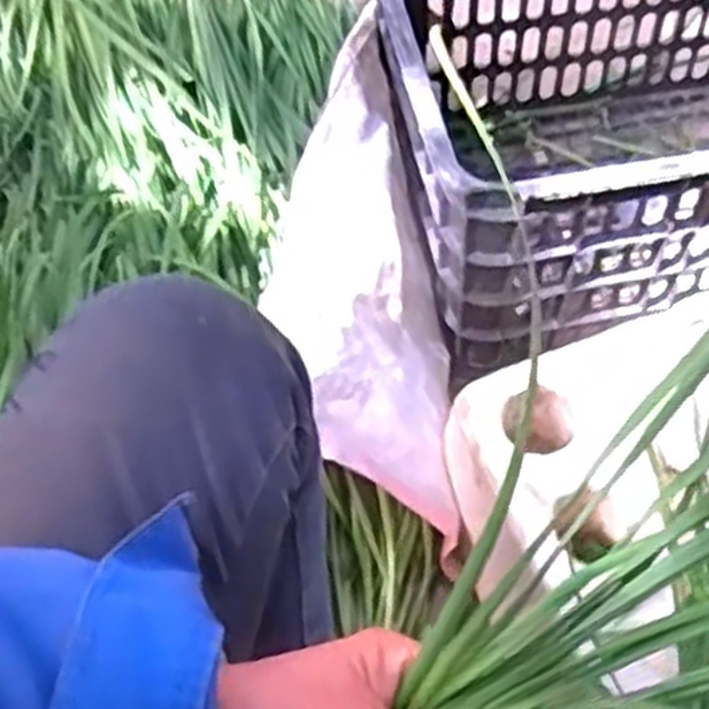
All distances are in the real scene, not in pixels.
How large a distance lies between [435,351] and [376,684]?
1.403 feet

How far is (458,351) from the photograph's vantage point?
83.3 centimetres

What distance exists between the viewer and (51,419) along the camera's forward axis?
1.534 ft

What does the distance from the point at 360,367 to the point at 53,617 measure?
38.0cm

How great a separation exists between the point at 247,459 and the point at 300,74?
553 mm

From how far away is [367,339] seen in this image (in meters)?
0.725

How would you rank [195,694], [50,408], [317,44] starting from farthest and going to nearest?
[317,44] → [50,408] → [195,694]

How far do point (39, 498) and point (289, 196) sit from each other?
0.434 m

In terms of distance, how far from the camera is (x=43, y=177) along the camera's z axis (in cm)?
84.1

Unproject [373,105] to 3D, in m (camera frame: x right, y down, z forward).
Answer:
(0.017, -0.200, 0.824)

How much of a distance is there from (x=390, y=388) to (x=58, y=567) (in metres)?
0.379

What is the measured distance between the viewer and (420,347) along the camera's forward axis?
78.1cm

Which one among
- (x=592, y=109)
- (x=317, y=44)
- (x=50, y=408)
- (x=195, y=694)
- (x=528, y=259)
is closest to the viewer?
(x=195, y=694)

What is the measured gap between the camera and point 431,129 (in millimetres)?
697

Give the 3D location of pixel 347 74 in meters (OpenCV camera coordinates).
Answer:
(-0.004, -0.221, 0.814)

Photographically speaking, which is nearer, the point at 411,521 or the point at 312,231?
the point at 411,521

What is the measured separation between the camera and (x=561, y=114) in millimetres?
1042

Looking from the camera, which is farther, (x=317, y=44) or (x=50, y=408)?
(x=317, y=44)

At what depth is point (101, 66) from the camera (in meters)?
0.871

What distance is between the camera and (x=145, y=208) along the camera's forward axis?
2.673 feet

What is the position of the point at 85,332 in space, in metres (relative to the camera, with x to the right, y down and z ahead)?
(-0.121, -0.010, 0.484)

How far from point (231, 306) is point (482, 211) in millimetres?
256
